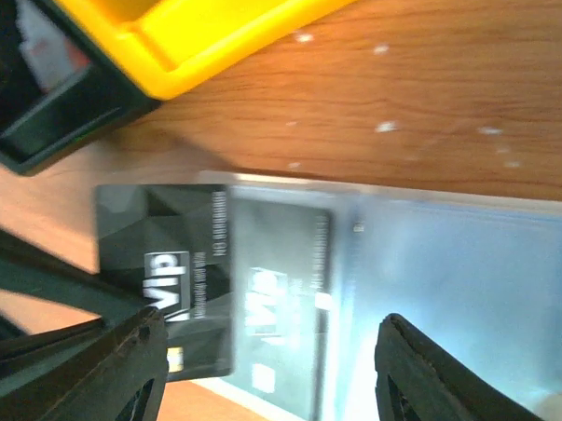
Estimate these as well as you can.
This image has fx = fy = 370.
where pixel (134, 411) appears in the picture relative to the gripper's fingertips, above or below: below
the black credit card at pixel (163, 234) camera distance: 148 mm
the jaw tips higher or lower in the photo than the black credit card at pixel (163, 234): lower
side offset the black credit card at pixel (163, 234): left by 45 mm
